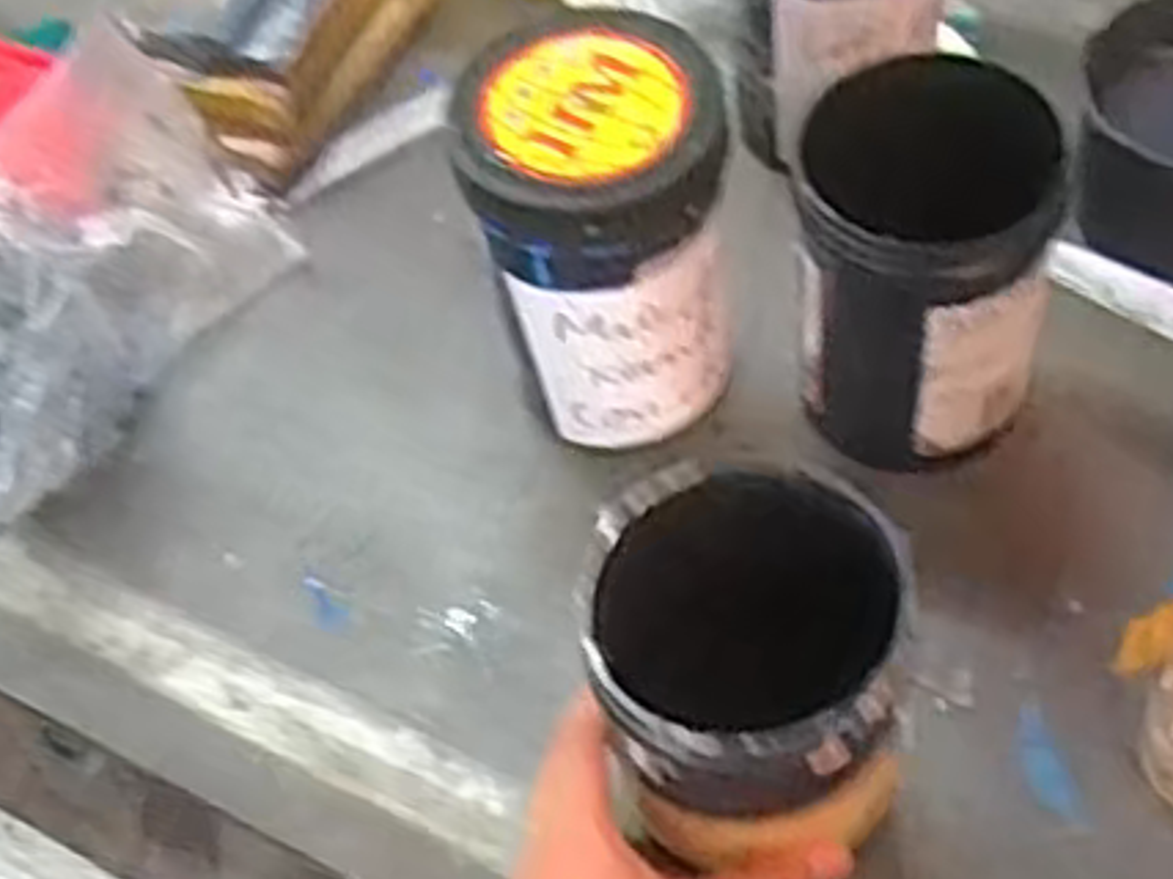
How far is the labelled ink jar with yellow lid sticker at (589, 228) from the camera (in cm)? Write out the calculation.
Opposite edges: (589, 7), (595, 452)
Actual size ≈ 19.3 cm
Size in pixels = sqrt((595 - 589)^2 + (452 - 7)^2) = 445 px
Focal length ≈ 1580 px
Distance = focal length * actual size / size in pixels = 1580 * 19.3 / 445 = 68.5 cm
